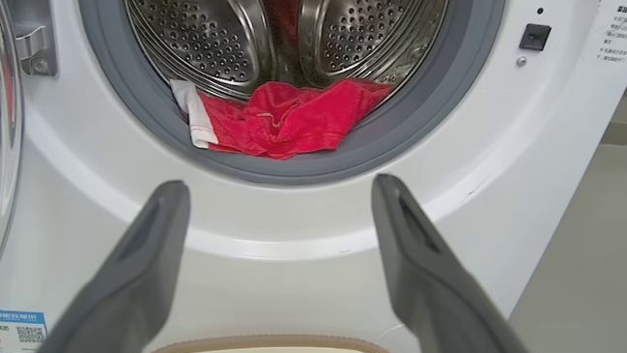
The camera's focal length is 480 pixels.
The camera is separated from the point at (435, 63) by 39.4 cm.
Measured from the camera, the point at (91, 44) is 32.8 cm away.
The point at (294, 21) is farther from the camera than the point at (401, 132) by 22.7 cm.
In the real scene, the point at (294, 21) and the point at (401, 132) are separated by 30.5 cm, point to point.
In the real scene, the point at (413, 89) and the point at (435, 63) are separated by 3.1 cm, point to point.
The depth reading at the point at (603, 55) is 37.3 cm.
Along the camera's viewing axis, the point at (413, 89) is 41.4 cm out.
